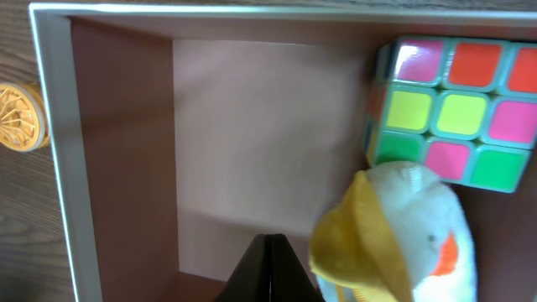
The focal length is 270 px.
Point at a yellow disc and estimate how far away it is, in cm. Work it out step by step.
Position in the image: (23, 122)
Edges: (24, 85), (24, 150)
Size in pixels = 150 - 85 = 65 px
Actual size ≈ 4.9 cm
Depth = focal length * actual size / size in pixels = 270 * 4.9 / 65 = 20.4 cm
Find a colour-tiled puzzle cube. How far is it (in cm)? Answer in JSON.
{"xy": [451, 108], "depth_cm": 10.4}
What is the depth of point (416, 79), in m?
0.105
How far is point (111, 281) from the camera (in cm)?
15.3
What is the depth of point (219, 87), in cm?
18.2
